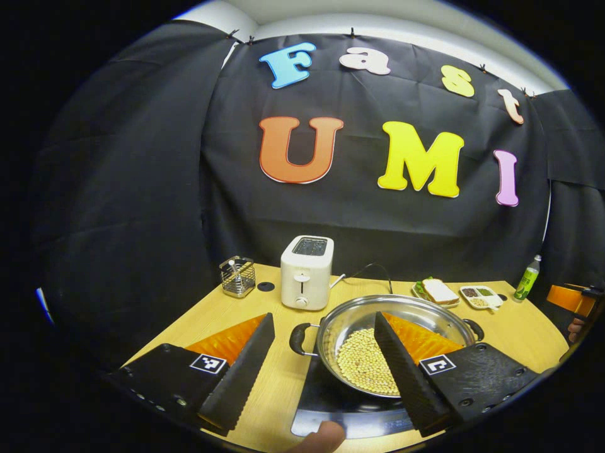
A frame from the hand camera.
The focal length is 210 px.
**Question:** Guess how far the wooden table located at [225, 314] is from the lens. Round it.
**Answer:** 42 cm.

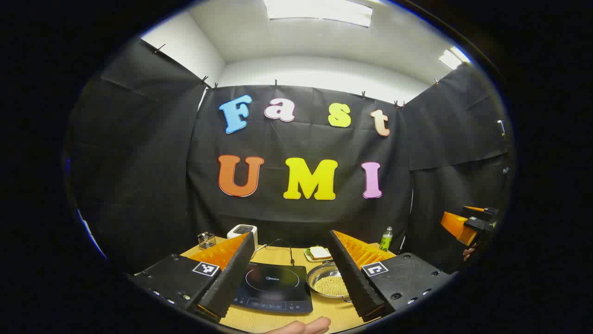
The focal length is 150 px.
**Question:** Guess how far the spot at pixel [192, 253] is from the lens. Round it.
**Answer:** 47 cm.

